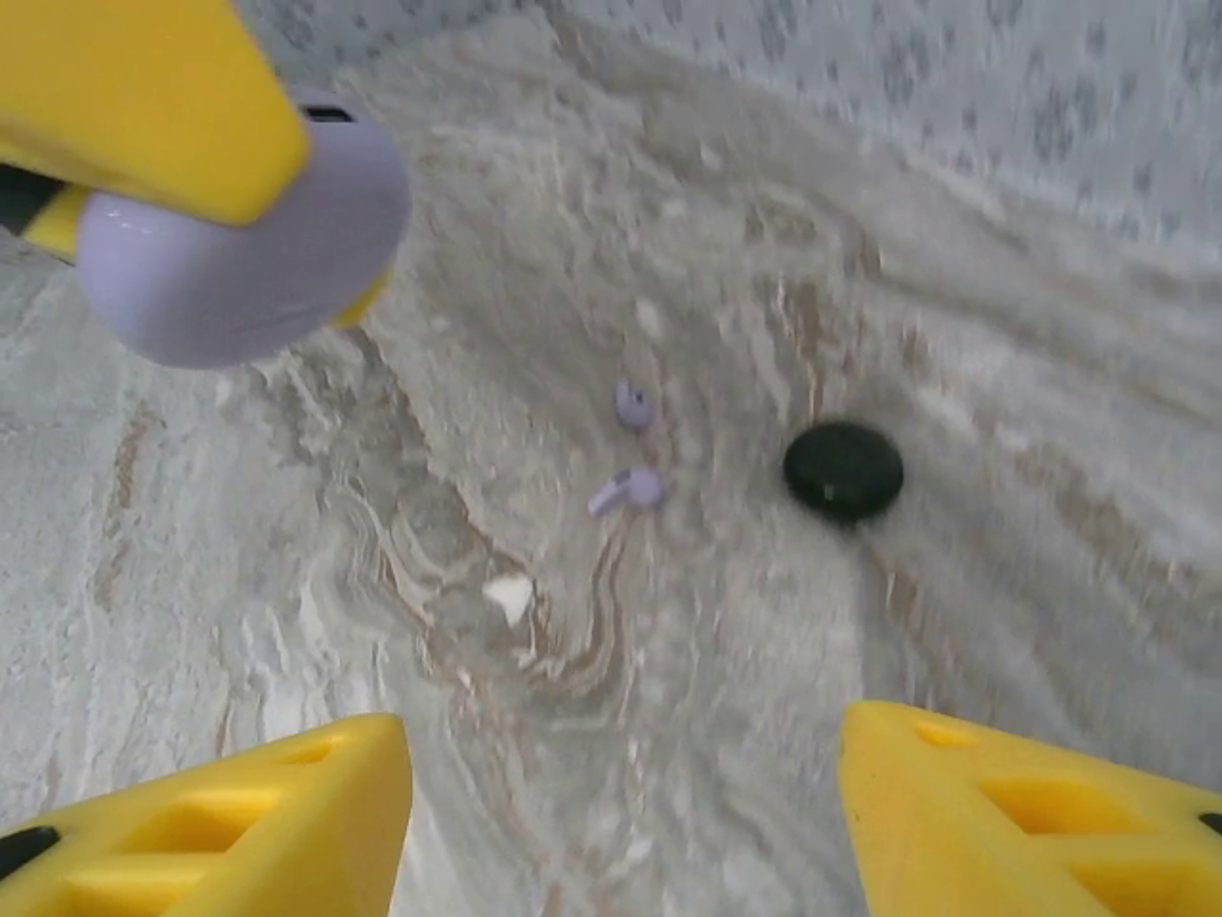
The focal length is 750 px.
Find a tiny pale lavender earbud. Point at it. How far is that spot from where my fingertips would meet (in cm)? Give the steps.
Where the fingertips would meet: pixel (621, 741), depth ≈ 9.3 cm
Tiny pale lavender earbud: pixel (638, 486), depth ≈ 31.6 cm
Forward = object depth − fingertip depth = 31.6 − 9.3 = 22.3 cm
Right of the fingertips ≈ 1.0 cm
Down from the fingertips ≈ -2.4 cm
Distance = √(forward² + right² + down²) = √(22.3² + 1.0² + (-2.4)²) = 22.5 cm
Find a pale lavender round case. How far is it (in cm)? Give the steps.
Position in the image: (197, 295)
Edge pixels: (101, 316), (401, 161)
Size in pixels = √((401 − 101)² + (316 − 161)²) = 338 px
Real size ≈ 4.6 cm
Distance = focal length × real size / size in pixels = 750 × 4.6 / 338 = 10.2 cm
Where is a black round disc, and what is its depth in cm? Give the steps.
Position in the image: (842, 469)
Edge pixels: (790, 444), (896, 497)
Size in pixels = √((896 − 790)² + (497 − 444)²) = 119 px
Real size ≈ 4.8 cm
Distance = focal length × real size / size in pixels = 750 × 4.8 / 119 = 30.3 cm
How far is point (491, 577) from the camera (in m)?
0.301
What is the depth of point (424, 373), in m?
0.382
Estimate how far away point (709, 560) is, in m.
0.302
